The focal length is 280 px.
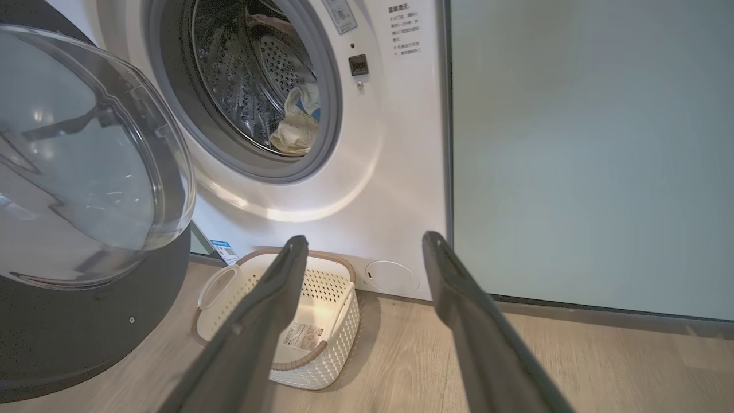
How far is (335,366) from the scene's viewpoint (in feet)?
1.55

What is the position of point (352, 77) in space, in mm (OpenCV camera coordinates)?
(-16, -160, 350)

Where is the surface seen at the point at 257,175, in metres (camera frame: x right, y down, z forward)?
(-0.199, -0.055, 0.516)

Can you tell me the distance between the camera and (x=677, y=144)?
271 mm

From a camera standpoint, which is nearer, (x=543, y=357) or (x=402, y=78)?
(x=402, y=78)

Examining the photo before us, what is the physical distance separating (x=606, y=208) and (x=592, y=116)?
0.417 ft

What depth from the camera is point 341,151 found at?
1.398ft

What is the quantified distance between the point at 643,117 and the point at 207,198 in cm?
69.5

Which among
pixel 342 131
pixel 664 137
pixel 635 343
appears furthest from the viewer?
pixel 635 343

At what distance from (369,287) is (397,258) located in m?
0.13

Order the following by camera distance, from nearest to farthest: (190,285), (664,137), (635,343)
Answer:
(664,137), (635,343), (190,285)

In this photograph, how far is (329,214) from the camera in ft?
1.64

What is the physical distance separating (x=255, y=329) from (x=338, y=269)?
50.2 centimetres

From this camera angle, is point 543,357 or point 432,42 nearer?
point 432,42

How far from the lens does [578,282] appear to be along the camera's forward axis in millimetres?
424

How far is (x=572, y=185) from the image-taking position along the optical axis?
33.2 centimetres

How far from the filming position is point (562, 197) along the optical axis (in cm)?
34.5

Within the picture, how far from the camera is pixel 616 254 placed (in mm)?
373

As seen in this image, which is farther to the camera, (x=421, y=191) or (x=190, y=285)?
(x=190, y=285)

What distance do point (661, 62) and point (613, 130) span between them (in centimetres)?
7.0

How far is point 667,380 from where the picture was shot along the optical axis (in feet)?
1.34

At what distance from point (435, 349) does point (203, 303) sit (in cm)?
44.5

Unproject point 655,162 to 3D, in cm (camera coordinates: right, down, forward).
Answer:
(31.2, -4.7, 28.8)
